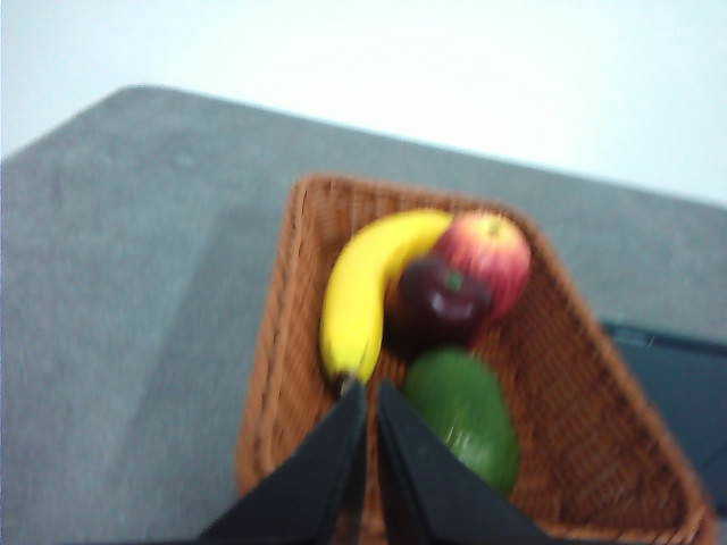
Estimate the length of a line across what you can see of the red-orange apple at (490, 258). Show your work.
Actual span ≈ 6.9 cm
Opposite edges: (454, 218), (522, 293)
Apparent span = √((522 − 454)² + (293 − 218)²) = 101 px
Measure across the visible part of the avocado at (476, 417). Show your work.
Actual span ≈ 6.6 cm
Opposite edges: (422, 357), (518, 464)
Apparent span = √((518 − 422)² + (464 − 357)²) = 144 px
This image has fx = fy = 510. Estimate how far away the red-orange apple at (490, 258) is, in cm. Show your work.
Depth = focal length × actual span ÷ apparent span = 510 × 6.9 ÷ 101 = 34.8 cm
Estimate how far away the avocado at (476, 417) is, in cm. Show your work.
Depth = focal length × actual span ÷ apparent span = 510 × 6.6 ÷ 144 = 23.4 cm
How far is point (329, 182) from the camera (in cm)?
39.5
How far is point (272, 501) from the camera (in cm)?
7.5
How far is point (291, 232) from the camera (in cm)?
32.4
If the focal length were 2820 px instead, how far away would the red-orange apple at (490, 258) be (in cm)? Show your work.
Depth = focal length × actual span ÷ apparent span = 2820 × 6.9 ÷ 101 = 192.7 cm
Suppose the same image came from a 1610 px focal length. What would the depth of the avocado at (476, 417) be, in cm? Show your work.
Depth = focal length × actual span ÷ apparent span = 1610 × 6.6 ÷ 144 = 73.8 cm
